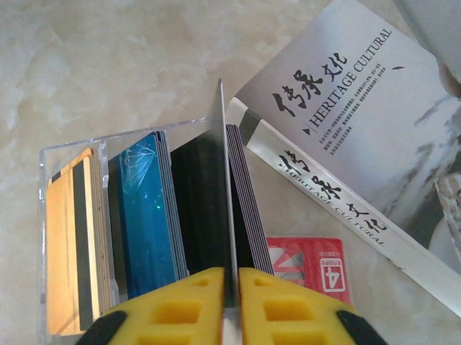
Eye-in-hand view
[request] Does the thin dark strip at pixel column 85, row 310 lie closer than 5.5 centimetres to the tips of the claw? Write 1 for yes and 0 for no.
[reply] 0
